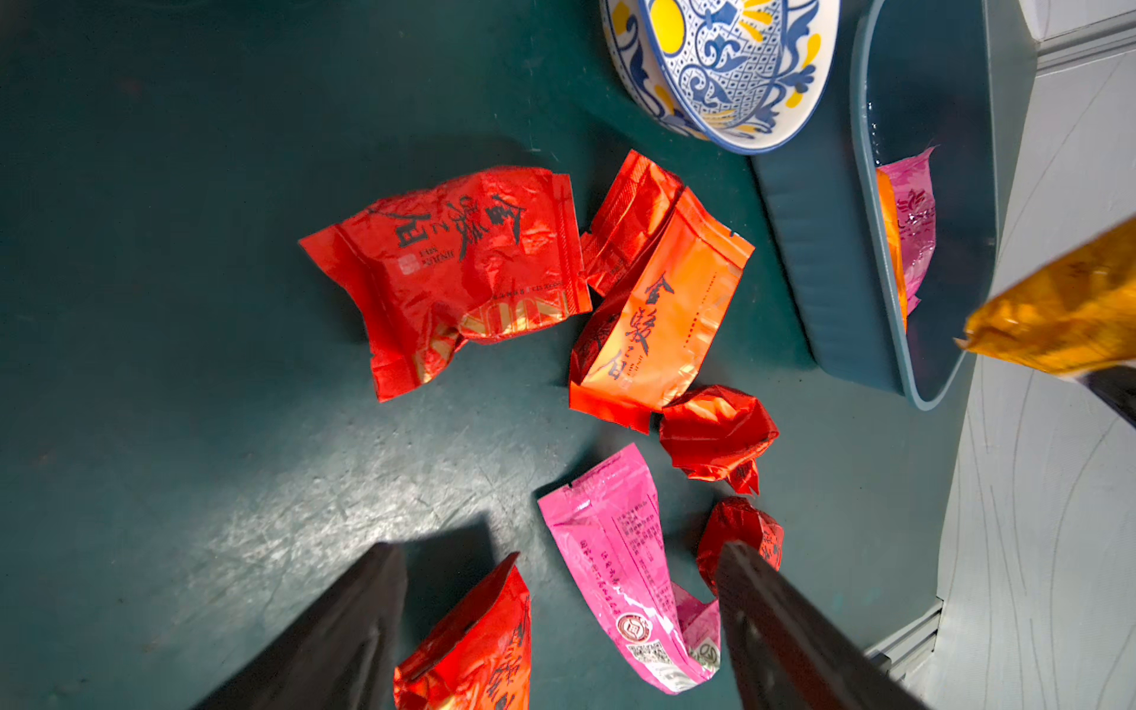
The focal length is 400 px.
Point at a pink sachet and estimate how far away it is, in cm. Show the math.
Pixel: (909, 173)
Opposite edges: (906, 158), (909, 313)
Apparent span = √((909 - 906)² + (313 - 158)²) = 155 px
Real span ≈ 11.1 cm
Distance from the camera = focal length × real span / apparent span = 400 × 11.1 / 155 = 28.6 cm
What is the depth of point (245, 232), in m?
0.119
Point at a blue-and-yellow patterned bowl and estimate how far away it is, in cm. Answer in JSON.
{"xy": [719, 65], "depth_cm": 19.1}
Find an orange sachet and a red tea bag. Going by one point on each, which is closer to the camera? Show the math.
Orange sachet: pixel (645, 341), depth ≈ 17.3 cm
Red tea bag: pixel (455, 262), depth ≈ 12.7 cm
Comparison: 12.7 < 17.3
Closer: red tea bag
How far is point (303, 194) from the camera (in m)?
0.125
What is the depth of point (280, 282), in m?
0.125
